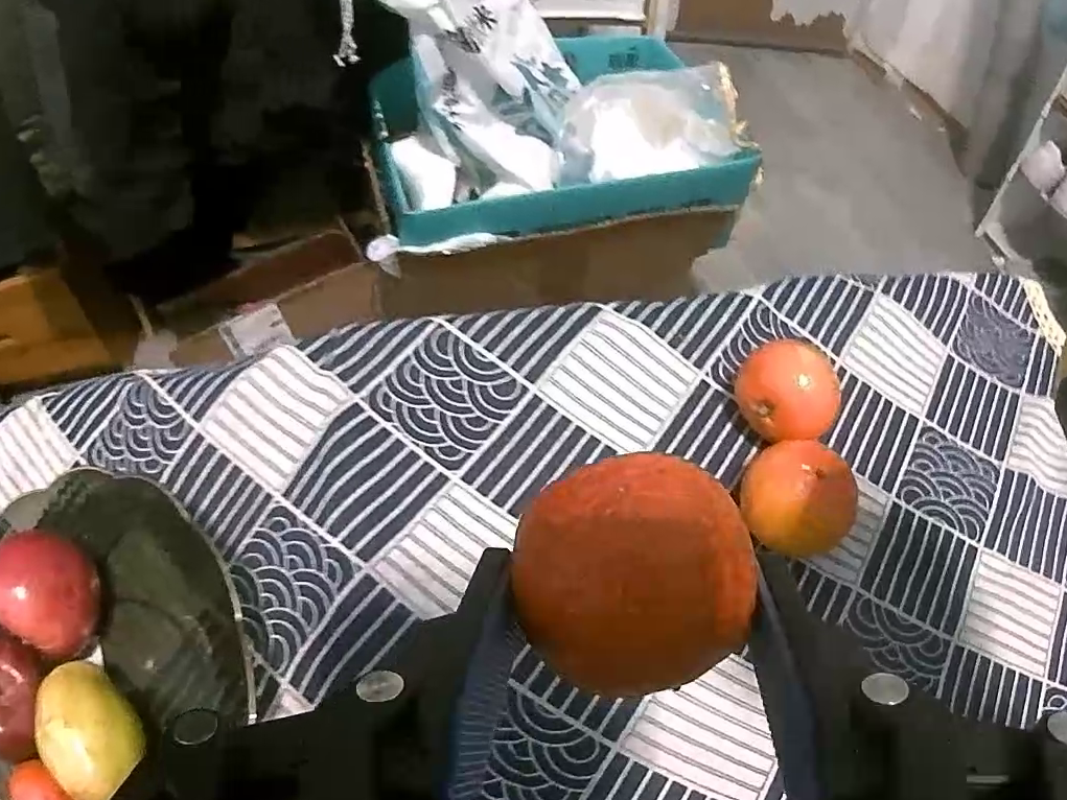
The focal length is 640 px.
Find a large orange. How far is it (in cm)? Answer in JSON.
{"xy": [634, 573], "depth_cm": 9.5}
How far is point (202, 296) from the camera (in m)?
0.679
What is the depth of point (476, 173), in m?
0.565
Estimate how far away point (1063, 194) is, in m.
0.983
